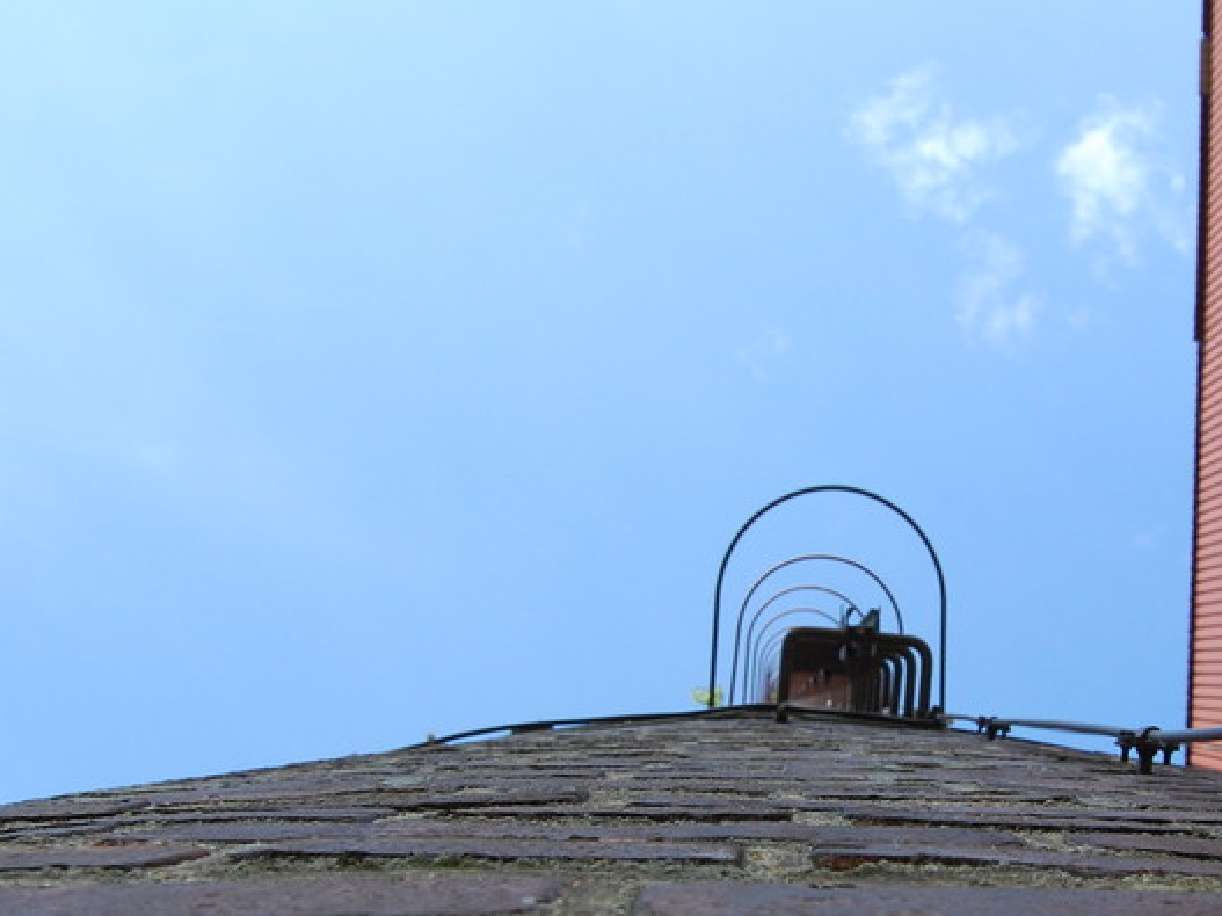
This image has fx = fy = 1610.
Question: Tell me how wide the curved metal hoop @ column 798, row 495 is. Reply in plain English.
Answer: 2.3 feet, roughly.

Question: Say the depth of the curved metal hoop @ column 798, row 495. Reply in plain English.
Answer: Close to 16.0 feet.

